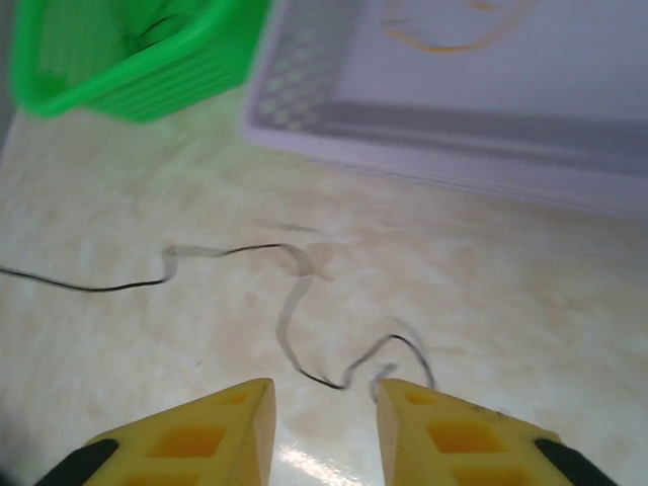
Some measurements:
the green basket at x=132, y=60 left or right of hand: Left.
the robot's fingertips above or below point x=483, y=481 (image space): Above.
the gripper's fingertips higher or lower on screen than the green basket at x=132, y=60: Lower.
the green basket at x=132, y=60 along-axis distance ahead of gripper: 9.2 inches.
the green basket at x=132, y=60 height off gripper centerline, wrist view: 2.8 inches up.
